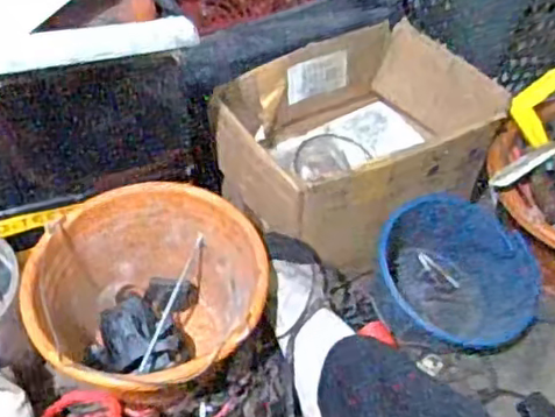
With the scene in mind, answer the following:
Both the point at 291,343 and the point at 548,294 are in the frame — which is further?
the point at 548,294

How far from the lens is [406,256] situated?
3.059 feet

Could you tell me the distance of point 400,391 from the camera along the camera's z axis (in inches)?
31.16

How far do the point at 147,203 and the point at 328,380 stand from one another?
0.947ft

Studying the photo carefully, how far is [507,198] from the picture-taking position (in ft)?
2.73

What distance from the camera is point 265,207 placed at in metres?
0.86

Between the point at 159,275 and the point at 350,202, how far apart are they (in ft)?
0.87

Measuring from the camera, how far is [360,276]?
0.91 metres

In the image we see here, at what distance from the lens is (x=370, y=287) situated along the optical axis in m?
0.91

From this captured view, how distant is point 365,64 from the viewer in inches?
39.43

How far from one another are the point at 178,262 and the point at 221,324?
94 mm

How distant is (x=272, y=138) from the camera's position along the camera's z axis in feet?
3.17

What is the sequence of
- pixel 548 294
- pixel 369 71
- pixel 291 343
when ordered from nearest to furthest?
pixel 291 343 < pixel 548 294 < pixel 369 71

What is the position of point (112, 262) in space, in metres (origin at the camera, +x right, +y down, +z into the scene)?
(-0.210, 0.069, 0.899)

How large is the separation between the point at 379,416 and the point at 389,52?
1.594 feet

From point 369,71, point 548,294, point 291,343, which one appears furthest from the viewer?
point 369,71

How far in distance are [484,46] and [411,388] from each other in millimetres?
470

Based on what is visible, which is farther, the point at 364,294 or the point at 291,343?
the point at 364,294

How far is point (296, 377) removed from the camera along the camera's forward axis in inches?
31.41

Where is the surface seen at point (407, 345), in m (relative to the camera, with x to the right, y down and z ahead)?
(0.157, 0.166, 0.885)

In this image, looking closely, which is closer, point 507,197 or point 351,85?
point 507,197

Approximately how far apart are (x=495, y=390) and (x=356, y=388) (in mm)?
180

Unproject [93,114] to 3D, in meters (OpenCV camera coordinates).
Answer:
(-0.214, -0.109, 0.822)
